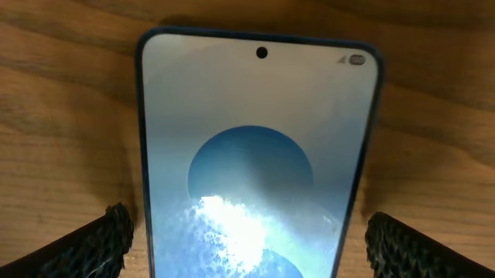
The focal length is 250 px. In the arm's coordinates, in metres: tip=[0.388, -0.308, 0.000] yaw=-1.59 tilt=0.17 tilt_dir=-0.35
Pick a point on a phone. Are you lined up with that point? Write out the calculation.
Phone: pixel (258, 101)
Going straight down, the gripper lands at: (246, 226)
Gap right in the image ~ 0.004 m
Gap up in the image ~ 0.048 m
Image right, in the arm's axes = (cos(yaw), sin(yaw)) = (cos(-1.59), sin(-1.59)) = (-0.019, -1.000)
Image up, in the arm's axes = (-sin(yaw), cos(yaw)) = (1.000, -0.019)
Move = gap right * image right + gap up * image up = 0.004 * (-0.019, -1.000) + 0.048 * (1.000, -0.019) = (0.048, -0.005) m
Target = tip + move = (0.388, -0.308) + (0.048, -0.005) = (0.436, -0.313) m
Distance to move = sqrt(0.048**2 + (-0.005)**2) = 0.048 m
Lined up (within 0.02 m)? 0.048 >= 0.02, so no
